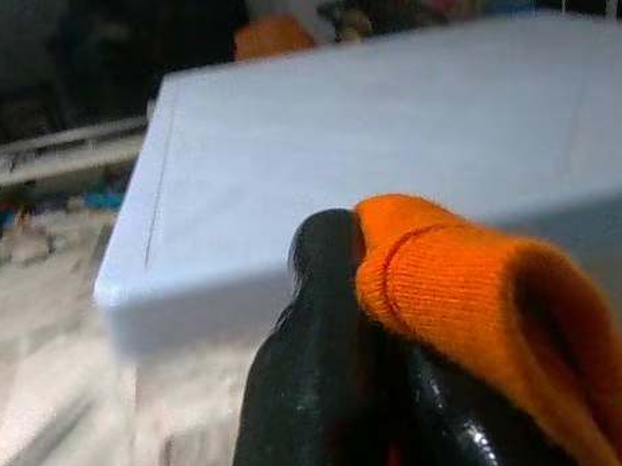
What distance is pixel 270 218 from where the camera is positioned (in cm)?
39.3

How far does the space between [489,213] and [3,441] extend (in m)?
1.288

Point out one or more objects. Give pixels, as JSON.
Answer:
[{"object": "orange cloth", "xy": [496, 296]}]

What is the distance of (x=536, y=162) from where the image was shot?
0.399m

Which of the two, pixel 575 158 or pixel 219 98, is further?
pixel 219 98

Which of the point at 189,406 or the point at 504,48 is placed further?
the point at 189,406

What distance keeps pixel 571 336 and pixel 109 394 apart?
4.608 ft

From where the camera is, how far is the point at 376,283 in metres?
0.064

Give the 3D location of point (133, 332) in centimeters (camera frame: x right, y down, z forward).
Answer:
(-11.2, 6.3, 34.9)

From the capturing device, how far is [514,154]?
0.420 meters

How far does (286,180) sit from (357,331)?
0.397 meters

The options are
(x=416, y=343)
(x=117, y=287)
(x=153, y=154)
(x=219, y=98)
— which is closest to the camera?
(x=416, y=343)

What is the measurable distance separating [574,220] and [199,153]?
361mm

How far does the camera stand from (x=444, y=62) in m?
0.755

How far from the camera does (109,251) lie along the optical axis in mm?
377

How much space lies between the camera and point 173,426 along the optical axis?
118.8 cm

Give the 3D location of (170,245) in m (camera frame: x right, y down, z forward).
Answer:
(-0.096, 0.009, 0.377)

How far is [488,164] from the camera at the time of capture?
41.4cm
